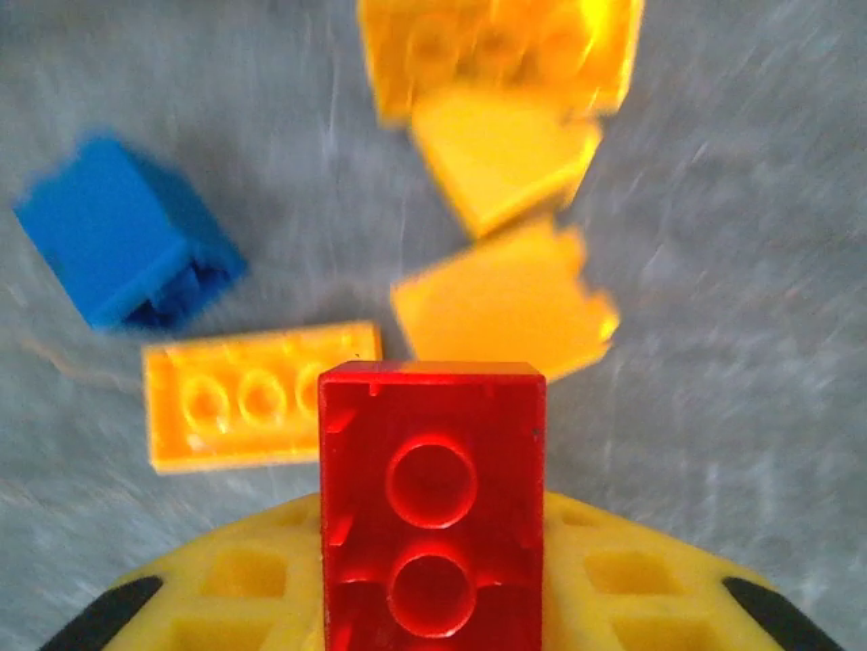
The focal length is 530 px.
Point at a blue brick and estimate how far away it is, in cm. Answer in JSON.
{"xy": [122, 229], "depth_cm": 12.6}
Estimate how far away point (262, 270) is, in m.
0.155
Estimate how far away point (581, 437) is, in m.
0.141
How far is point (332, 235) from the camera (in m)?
0.153
